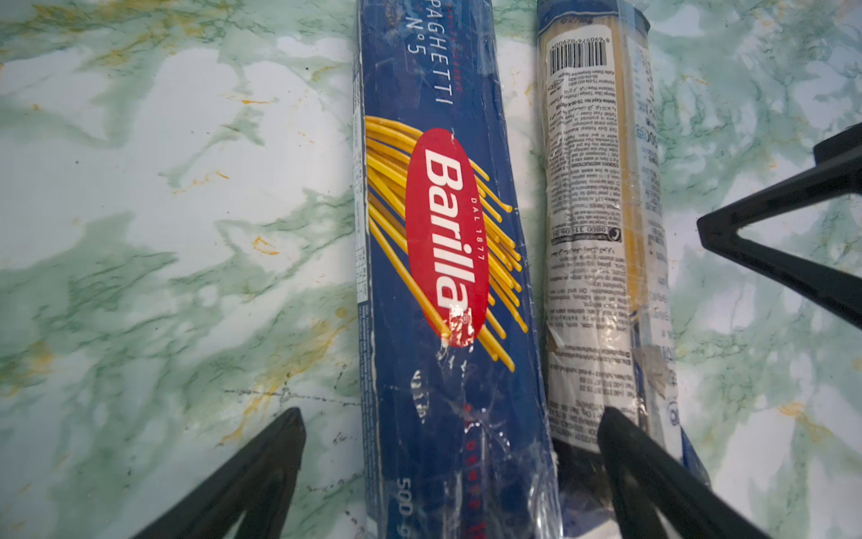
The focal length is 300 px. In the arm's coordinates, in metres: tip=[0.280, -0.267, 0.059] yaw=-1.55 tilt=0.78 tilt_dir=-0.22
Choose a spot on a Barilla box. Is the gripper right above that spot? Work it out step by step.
Barilla box: at (443, 243)
Spot straight below the gripper: (442, 419)
Offset right in the picture: about 0.000 m
Offset up in the picture: about 0.057 m
Picture right, in the arm's axes = (cos(yaw), sin(yaw)) = (cos(-1.55), sin(-1.55)) = (0.021, -1.000)
Picture up, in the arm's axes = (-sin(yaw), cos(yaw)) = (1.000, 0.021)
Move = offset right * picture right + offset up * picture up = 0.000 * (0.021, -1.000) + 0.057 * (1.000, 0.021) = (0.057, 0.001) m
Goal = tip + move = (0.280, -0.267) + (0.057, 0.001) = (0.337, -0.266) m
Distance to move = sqrt(0.057^2 + 0.001^2) = 0.057 m
Lined up (within 0.02 m)? 0.057 >= 0.02, so no
